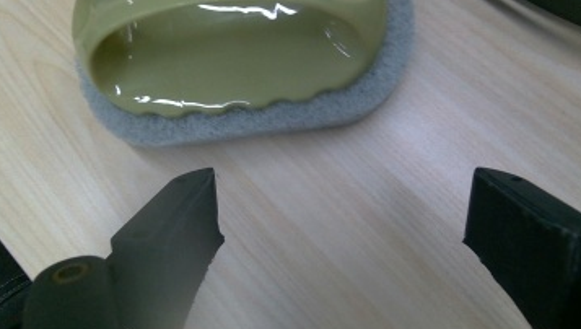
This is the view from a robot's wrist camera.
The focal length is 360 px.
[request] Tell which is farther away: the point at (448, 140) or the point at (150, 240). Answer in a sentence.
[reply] Between the point at (448, 140) and the point at (150, 240), the more distant from the lens is the point at (448, 140).
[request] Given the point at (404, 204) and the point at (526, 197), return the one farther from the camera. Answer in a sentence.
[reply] Of the point at (404, 204) and the point at (526, 197), the one sitting further away is the point at (404, 204).
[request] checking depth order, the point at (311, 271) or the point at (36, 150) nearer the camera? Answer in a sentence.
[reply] Comparing how far the point at (311, 271) and the point at (36, 150) are from the camera, the nearer is the point at (311, 271).
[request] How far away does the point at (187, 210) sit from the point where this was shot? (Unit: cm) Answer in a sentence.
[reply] The point at (187, 210) has a depth from the camera of 7.9 cm.
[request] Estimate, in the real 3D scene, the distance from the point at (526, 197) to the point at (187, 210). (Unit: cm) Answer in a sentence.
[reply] Measured point to point, the point at (526, 197) and the point at (187, 210) are 7.5 cm apart.
